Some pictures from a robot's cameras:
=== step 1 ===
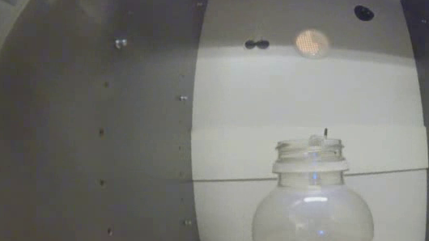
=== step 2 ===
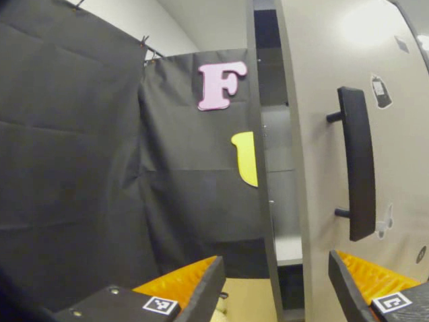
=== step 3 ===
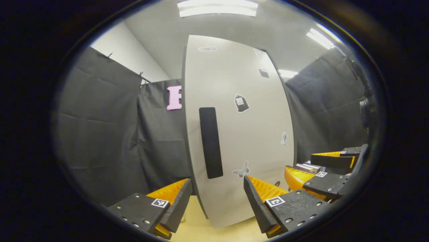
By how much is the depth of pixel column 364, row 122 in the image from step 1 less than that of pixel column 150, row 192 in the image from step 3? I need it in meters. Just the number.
0.380
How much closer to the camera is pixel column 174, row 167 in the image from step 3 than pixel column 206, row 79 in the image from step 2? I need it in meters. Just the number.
0.263
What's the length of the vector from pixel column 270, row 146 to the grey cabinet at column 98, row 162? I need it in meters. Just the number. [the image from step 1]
0.243
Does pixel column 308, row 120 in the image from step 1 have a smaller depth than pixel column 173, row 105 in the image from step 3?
Yes.
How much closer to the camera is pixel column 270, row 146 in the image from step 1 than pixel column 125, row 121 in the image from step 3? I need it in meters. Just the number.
0.400
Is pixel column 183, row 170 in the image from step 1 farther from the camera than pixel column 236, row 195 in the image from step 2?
No.
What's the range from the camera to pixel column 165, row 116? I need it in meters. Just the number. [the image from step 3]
0.985
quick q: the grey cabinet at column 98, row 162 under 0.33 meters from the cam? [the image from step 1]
Yes.
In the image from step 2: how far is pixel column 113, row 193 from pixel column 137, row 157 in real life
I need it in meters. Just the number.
0.246
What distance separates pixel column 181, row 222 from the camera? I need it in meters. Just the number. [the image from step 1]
0.276
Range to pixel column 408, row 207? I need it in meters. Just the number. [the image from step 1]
0.294
